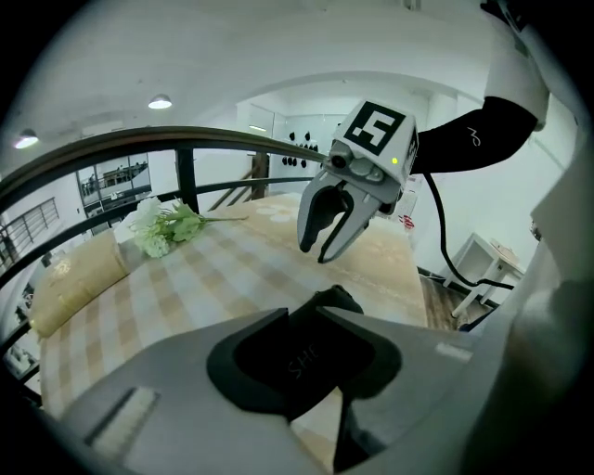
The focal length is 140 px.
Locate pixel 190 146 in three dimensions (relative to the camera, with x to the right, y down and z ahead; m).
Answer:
(-0.369, -0.321, 0.356)

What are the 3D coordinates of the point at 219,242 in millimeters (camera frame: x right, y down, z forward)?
(-164, 7, 270)

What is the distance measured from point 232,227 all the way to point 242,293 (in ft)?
0.683

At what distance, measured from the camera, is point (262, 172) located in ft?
7.621

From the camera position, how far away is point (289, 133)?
11.634 ft

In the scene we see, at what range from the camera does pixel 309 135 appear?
129.96 inches

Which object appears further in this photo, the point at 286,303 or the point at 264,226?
the point at 264,226

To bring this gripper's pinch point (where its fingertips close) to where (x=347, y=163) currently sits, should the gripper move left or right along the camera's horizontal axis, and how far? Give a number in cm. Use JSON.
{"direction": "right", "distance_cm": 4.8}

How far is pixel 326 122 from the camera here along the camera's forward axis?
2.939 metres

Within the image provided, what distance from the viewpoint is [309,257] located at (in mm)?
266

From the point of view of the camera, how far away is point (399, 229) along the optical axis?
47.8 centimetres

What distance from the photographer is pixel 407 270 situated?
0.850ft

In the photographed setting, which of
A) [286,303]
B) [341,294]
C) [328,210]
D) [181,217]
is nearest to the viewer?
[341,294]

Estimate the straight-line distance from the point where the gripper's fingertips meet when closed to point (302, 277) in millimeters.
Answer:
108

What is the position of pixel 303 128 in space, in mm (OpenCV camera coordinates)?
(166, -3087, 3285)

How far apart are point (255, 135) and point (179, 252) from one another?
0.605 meters

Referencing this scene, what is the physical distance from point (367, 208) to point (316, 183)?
75 mm

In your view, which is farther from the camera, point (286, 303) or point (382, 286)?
point (382, 286)

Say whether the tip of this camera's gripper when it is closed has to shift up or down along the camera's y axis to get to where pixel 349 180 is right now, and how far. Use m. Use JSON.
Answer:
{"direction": "up", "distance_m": 0.124}

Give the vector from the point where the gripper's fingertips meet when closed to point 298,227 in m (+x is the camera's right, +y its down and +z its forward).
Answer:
(-0.007, -0.069, 0.076)

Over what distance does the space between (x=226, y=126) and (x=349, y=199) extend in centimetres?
388.5

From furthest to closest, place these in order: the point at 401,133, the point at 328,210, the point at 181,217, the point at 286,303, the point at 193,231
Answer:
the point at 193,231 > the point at 181,217 > the point at 328,210 > the point at 286,303 > the point at 401,133

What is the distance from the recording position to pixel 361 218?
5.78 inches

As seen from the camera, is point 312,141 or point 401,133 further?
point 312,141

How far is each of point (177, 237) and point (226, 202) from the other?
2336 millimetres

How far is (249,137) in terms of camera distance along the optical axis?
0.524 metres

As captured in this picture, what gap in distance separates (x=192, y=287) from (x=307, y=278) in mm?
174
